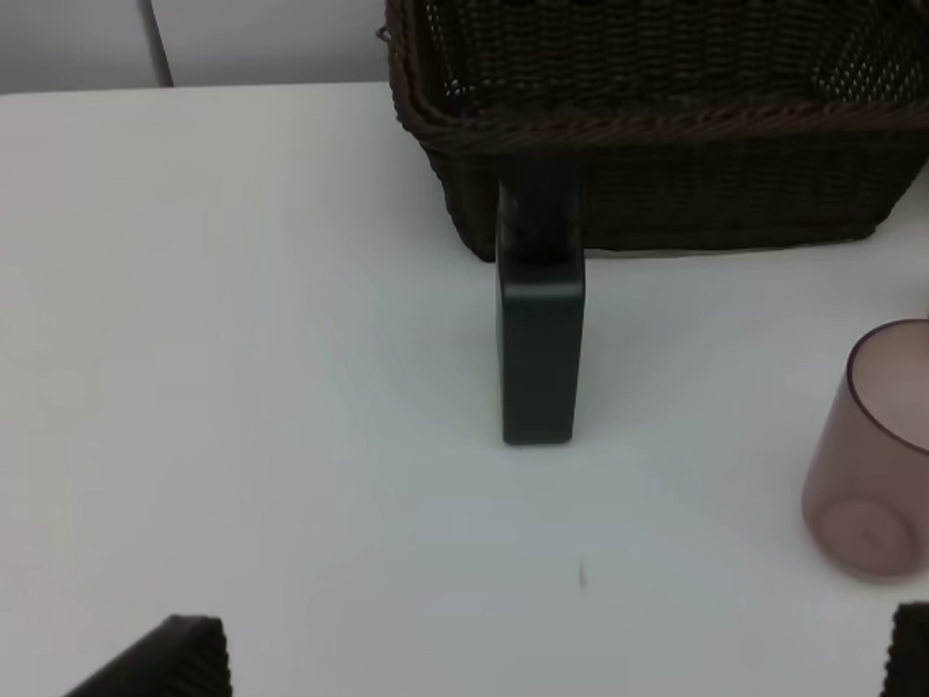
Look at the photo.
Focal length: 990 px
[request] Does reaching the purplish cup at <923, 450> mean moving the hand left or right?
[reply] right
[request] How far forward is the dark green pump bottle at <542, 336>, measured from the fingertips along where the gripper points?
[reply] 28 centimeters
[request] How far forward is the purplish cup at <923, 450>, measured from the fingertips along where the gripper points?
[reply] 21 centimeters
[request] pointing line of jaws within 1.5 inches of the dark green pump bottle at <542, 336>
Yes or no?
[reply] no
